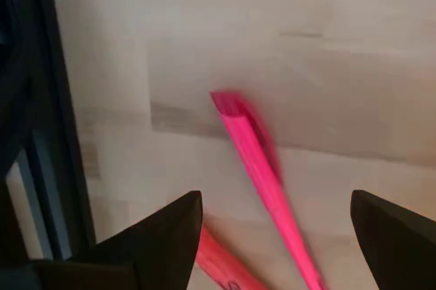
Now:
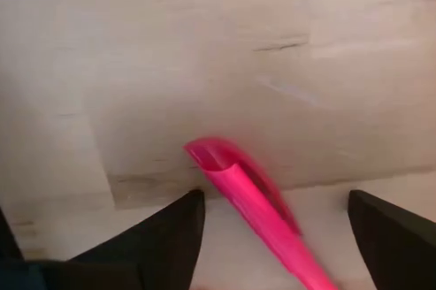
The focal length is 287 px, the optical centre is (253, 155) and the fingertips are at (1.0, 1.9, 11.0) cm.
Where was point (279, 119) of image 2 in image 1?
[286, 90]
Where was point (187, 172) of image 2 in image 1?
[208, 113]
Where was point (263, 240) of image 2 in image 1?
[253, 181]
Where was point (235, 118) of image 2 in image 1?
[253, 80]
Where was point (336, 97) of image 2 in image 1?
[335, 83]
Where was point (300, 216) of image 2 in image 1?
[284, 168]
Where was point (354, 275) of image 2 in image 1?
[316, 229]
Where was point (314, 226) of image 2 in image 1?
[293, 179]
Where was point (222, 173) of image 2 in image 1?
[233, 120]
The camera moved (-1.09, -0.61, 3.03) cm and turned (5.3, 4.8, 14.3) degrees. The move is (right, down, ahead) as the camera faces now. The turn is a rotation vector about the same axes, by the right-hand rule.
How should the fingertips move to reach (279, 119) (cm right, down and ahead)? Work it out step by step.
In image 1: (286, 90)
Lens distortion: small
Without the rotation = (286, 90) rotated by (-5.3, -4.8, -14.3) degrees = (248, 114)
Shift in x = 248 − 279 = -31 px
Pixels from centre = 248 − 253 = -5 px
Depth = (focal length × move right − pixels from centre × move ahead) ÷ shift = (287 × (-1.09) − (-5) × 3.03) ÷ (-31) = (-312.83 − (-15.15)) ÷ (-31) = -297.68 ÷ (-31) = 9.6 cm
Right of the camera = (x − centre x) × depth ÷ focal length = (279 − 253) × 9.6 ÷ 287 = 0.9 cm
Down from the camera = (y − centre y) × depth ÷ focal length = (119 − 155) × 9.6 ÷ 287 = -1.2 cm
From the fingertips = (right, down, depth) − fingertips = (0.9, -1.2, 9.6) − (1.0, 1.9, 11.0) = (-0.1, -3.1, -1.4) cm
Between the fingers? no
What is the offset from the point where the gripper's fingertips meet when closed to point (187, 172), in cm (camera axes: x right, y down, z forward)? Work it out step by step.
In image 1: (208, 113)
Lens distortion: small, but the point shifts too little to triangulate reliably
Depth by eye ≈ 10.2 cm
Right of the camera = (x − centre x) × depth ÷ focal length = (187 − 253) × 10.2 ÷ 287 = -2.3 cm
Down from the camera = (y − centre y) × depth ÷ focal length = (172 − 155) × 10.2 ÷ 287 = 0.6 cm
From the fingertips = (right, down, depth) − fingertips = (-2.3, 0.6, 10.2) − (1.0, 1.9, 11.0) = (-3.3, -1.3, -0.8) cm
Between the fingers? maybe
